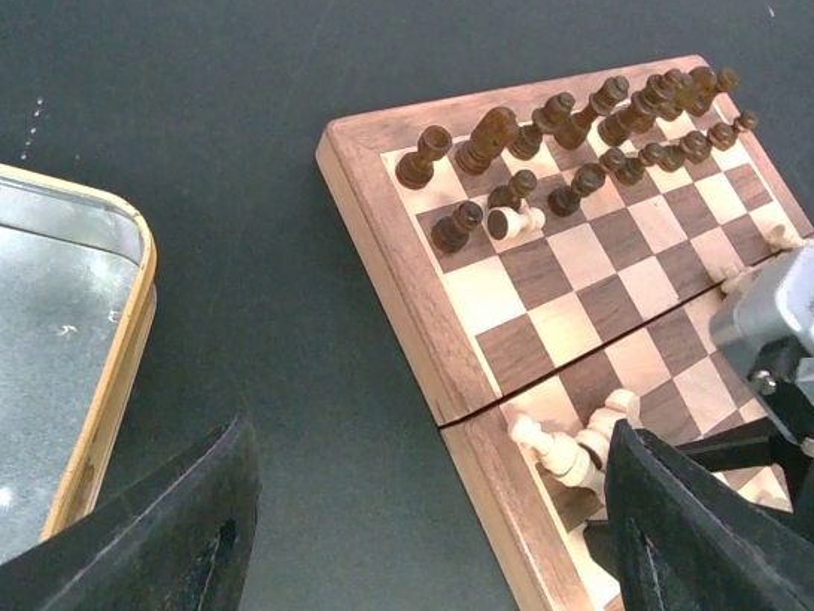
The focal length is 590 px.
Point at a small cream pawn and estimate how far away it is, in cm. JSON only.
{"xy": [504, 222], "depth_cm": 26.4}
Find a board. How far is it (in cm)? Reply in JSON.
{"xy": [491, 316], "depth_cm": 25.8}
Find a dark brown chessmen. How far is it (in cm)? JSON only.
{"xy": [415, 170], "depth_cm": 26.0}
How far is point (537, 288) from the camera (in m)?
0.273
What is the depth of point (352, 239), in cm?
27.2
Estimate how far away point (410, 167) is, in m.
0.260
